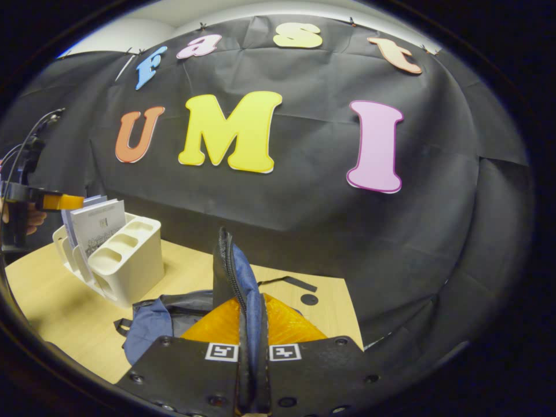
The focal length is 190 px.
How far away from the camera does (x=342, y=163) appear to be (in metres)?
0.493

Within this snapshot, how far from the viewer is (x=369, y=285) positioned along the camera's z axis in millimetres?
558

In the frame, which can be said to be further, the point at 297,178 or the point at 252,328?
the point at 297,178

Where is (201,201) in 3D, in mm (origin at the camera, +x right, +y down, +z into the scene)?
(-257, -30, 607)

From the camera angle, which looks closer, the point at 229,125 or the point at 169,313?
the point at 169,313

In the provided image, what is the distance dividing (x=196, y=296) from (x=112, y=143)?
96.2cm

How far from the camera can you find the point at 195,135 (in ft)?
1.908

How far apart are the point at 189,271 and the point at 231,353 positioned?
0.572m

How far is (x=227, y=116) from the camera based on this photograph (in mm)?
551

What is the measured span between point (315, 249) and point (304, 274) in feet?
0.410

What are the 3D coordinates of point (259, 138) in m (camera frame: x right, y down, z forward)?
(-0.050, -0.244, 0.541)

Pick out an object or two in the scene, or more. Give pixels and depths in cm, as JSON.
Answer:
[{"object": "bookshelf", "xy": [127, 260], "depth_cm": 29.4}, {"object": "books", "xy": [98, 223], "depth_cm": 31.5}]

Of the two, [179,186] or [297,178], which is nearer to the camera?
[297,178]

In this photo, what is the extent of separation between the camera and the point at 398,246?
502mm

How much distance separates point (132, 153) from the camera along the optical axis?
638 millimetres

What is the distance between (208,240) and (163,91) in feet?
2.584

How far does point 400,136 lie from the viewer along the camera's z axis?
16.74 inches

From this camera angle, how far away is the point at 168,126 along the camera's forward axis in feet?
1.946
